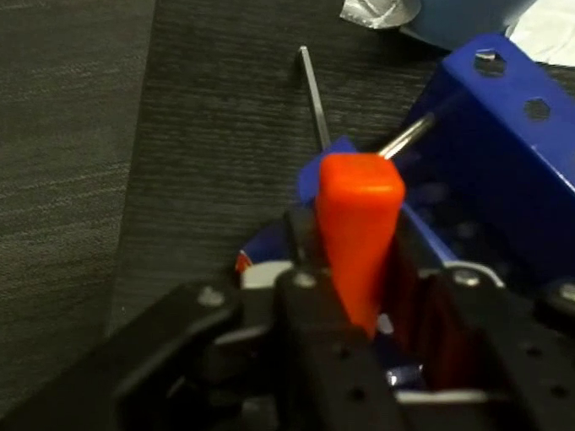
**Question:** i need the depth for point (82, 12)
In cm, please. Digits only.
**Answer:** 148.8

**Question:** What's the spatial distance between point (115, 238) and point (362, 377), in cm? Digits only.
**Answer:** 128.8

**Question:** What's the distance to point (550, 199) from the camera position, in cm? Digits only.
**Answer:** 22.6

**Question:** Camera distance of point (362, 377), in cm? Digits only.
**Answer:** 9.3

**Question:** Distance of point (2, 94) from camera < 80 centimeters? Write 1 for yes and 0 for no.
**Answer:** 0

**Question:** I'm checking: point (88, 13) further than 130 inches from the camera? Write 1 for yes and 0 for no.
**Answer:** 0

